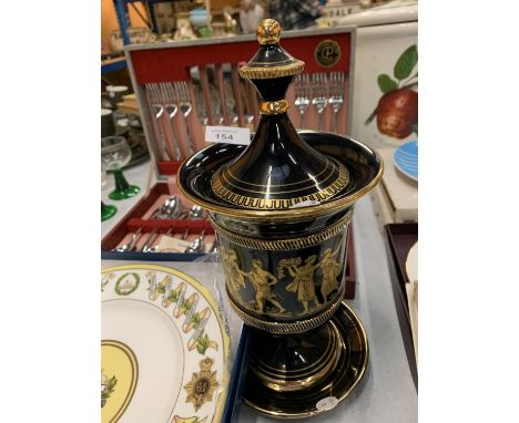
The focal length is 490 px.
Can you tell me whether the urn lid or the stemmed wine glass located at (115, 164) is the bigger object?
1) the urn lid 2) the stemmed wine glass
1
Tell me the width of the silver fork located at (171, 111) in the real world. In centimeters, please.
2.1 centimetres
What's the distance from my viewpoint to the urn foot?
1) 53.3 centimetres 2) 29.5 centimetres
1
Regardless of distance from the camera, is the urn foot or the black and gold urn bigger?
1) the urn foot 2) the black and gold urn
2
